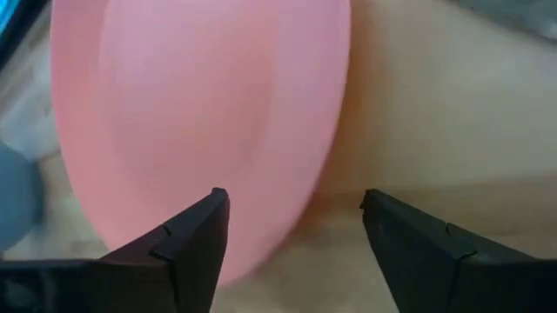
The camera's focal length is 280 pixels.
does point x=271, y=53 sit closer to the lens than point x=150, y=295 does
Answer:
no
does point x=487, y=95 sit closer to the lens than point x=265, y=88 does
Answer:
yes
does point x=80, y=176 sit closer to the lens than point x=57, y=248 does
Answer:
yes
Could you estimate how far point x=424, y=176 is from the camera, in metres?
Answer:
0.100
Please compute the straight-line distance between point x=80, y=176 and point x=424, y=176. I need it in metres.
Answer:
0.243
